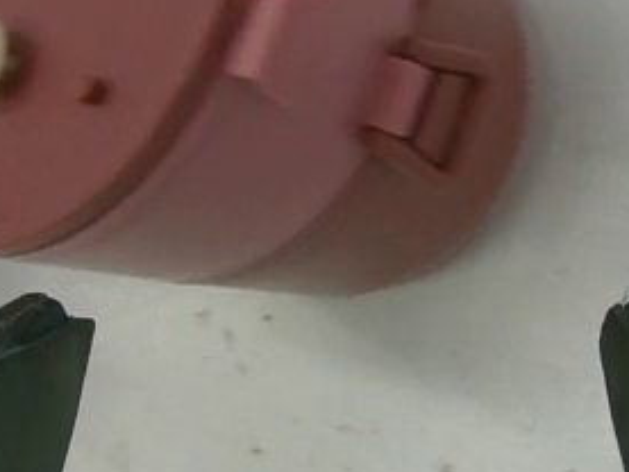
Prompt: Let me know the depth of the surface at (x=428, y=307). Use a full sentence.
Response: Along the camera's viewing axis, the surface at (x=428, y=307) is 34.8 cm out.

Prompt: Could you estimate how far the surface at (x=498, y=334) is from the camera? Use a full sentence.
Response: Measured from the camera, the surface at (x=498, y=334) is 33.1 cm away.

Prompt: Give me the range from the camera to the surface at (x=609, y=223). Use a full sentence.
Response: Relative to the camera, the surface at (x=609, y=223) sits at a depth of 31.4 cm.

